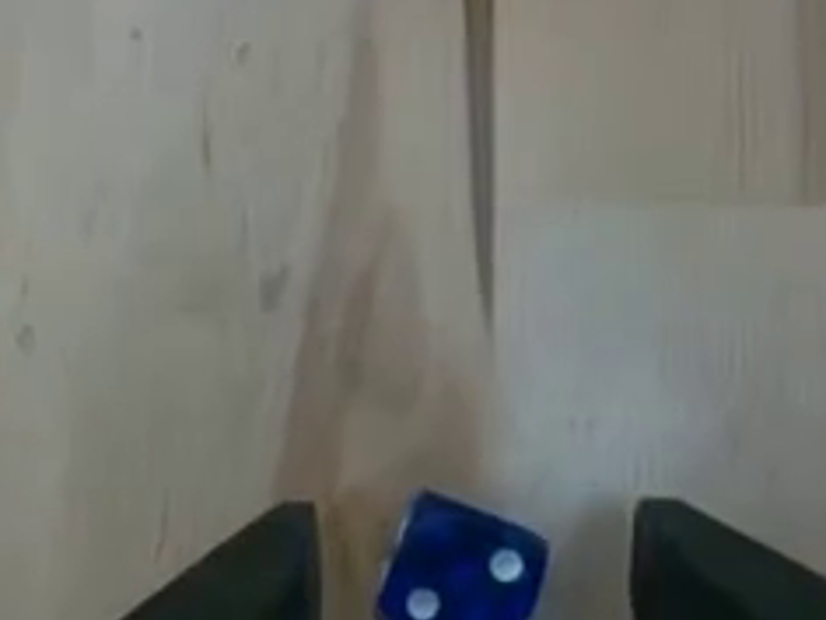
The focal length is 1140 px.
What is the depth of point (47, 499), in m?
0.12
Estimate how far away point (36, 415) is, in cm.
11.8
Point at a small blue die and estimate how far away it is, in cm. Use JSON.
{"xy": [467, 583], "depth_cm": 11.2}
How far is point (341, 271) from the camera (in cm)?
12.0
